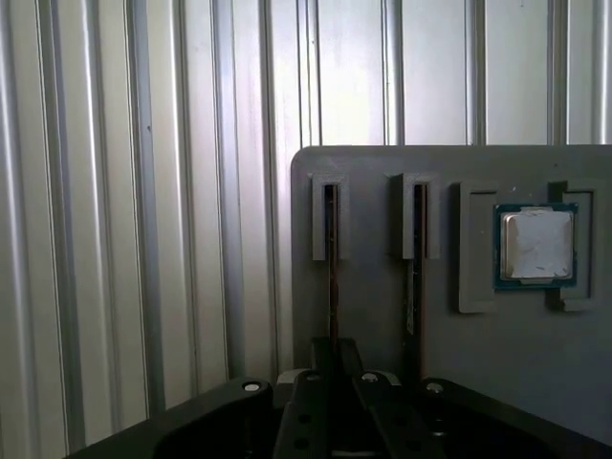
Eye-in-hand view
If I drew a straight line from the ram at pixel (331, 251) to the grey holder at pixel (379, 319), how long would it be?
3.9 cm

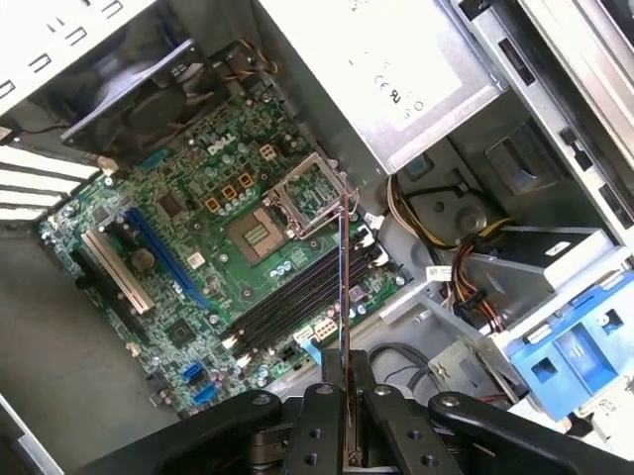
If I drew a straight line from the point at (387, 376) to the point at (609, 173), how long would it be?
25.2 cm

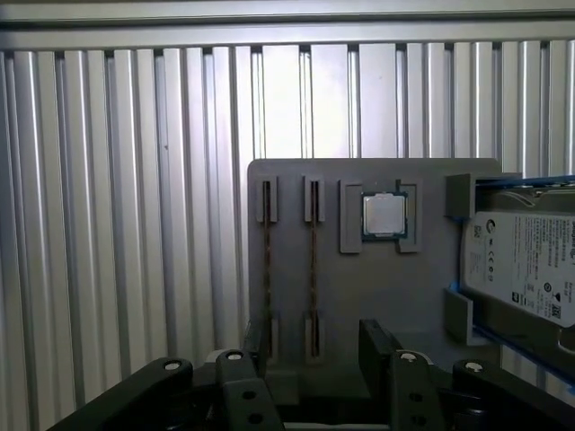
If I drew a straight line from the square silver processor at pixel (384, 215) to the grey parts tray at pixel (405, 295), how long would it be?
7.1 cm

